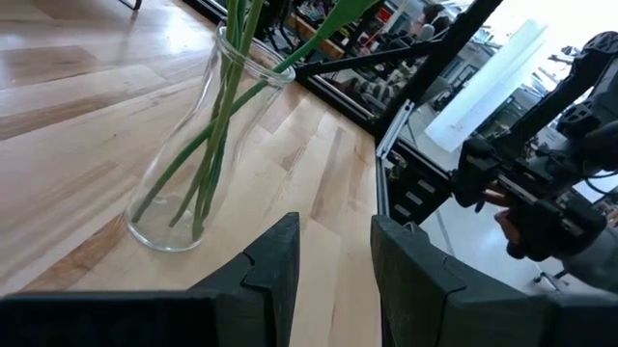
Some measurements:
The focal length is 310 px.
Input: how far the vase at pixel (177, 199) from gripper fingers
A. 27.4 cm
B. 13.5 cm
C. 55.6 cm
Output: B
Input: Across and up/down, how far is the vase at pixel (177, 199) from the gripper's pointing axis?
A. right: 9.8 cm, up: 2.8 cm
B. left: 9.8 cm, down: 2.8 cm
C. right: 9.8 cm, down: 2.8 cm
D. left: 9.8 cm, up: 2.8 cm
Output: B
